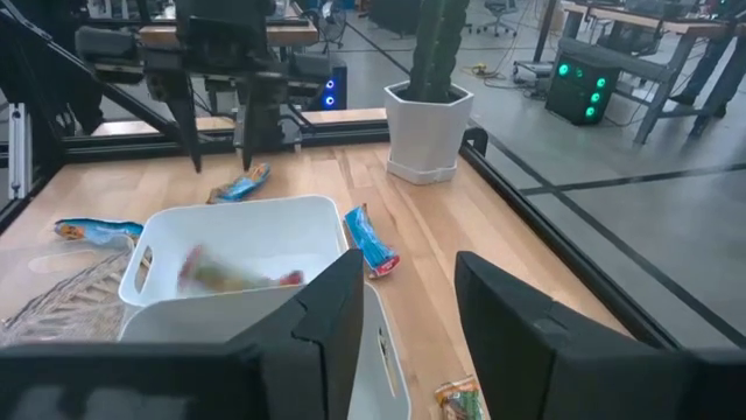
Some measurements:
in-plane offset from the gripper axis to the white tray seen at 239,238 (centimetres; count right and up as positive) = (-17, -13)
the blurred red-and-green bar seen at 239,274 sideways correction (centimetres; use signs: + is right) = -17
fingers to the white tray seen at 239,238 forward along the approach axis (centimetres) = 31
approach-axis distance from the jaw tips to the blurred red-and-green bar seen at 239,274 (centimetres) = 29
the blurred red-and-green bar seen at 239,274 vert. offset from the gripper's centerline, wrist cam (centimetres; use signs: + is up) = -17
